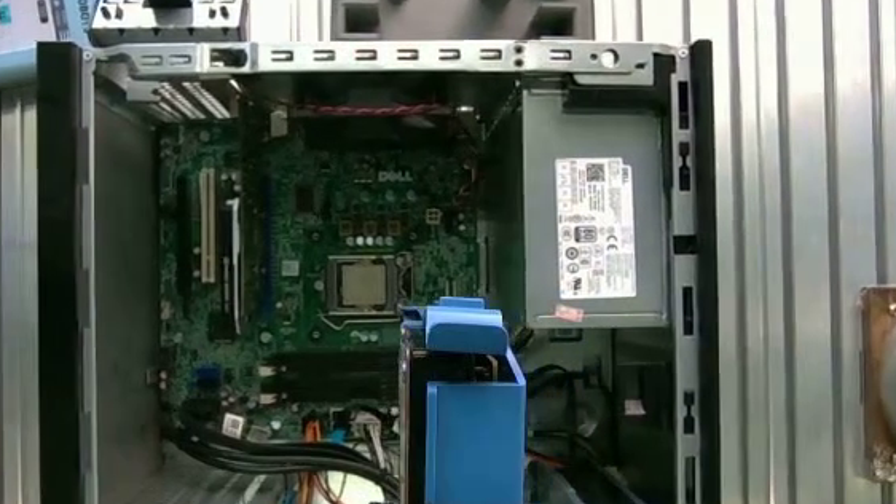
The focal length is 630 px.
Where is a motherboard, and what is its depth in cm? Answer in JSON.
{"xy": [356, 257], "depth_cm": 48.0}
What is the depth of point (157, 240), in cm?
47.8
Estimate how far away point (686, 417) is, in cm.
33.8
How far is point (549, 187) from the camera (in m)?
0.35
